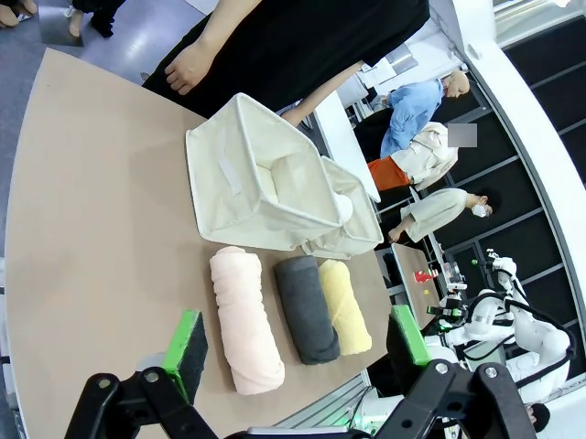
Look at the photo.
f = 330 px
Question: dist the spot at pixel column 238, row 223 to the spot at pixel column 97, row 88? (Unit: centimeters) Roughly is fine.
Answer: 32 cm

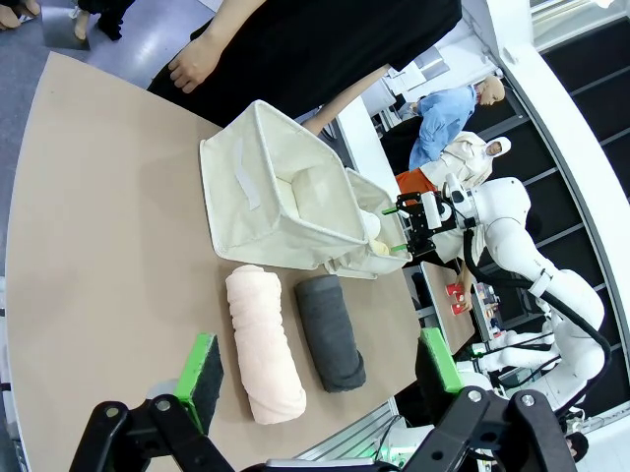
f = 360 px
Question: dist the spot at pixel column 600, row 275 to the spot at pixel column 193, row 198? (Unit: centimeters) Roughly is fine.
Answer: 430 cm

